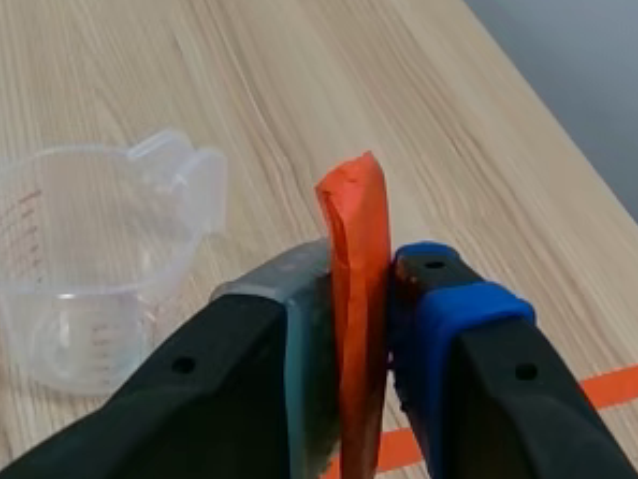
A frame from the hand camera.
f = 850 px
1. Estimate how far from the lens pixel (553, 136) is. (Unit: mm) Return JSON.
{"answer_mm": 613}
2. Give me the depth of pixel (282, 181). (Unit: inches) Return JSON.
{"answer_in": 21.2}
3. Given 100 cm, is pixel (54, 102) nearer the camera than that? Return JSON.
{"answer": true}
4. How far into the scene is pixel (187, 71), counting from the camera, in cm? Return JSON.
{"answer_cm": 60.2}
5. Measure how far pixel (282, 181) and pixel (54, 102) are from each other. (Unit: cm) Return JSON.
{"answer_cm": 15.1}
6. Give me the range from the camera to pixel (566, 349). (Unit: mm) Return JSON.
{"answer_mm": 473}
